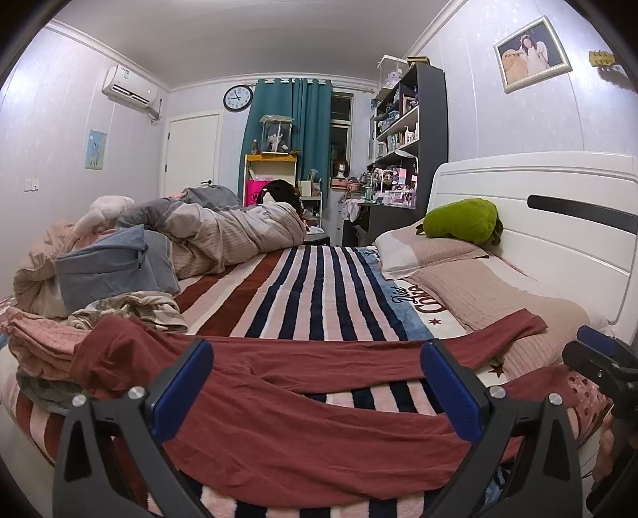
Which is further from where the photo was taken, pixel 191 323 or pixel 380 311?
pixel 380 311

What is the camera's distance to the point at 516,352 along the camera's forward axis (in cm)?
34.4

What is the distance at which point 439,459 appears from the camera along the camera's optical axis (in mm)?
203

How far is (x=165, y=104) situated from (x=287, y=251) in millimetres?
3346

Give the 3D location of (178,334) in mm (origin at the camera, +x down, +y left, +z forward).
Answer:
(139, 292, 443)

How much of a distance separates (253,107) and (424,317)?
10.513 feet

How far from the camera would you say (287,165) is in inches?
110.40

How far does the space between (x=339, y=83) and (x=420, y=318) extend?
330.9 centimetres

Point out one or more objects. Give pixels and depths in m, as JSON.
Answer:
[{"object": "blanket", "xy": [319, 287], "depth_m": 0.828}, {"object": "green plush toy", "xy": [462, 220], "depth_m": 0.879}]

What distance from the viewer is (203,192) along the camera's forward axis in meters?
0.989

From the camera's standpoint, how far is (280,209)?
124.5 cm

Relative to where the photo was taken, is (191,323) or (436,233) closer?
(191,323)

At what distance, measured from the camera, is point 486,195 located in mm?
954

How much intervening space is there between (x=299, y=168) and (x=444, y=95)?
6.373 ft

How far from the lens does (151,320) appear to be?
437 millimetres

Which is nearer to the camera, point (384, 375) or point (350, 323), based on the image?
point (384, 375)

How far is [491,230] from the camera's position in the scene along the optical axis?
81.5 cm

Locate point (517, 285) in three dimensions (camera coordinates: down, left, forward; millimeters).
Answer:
(56, -665, 608)
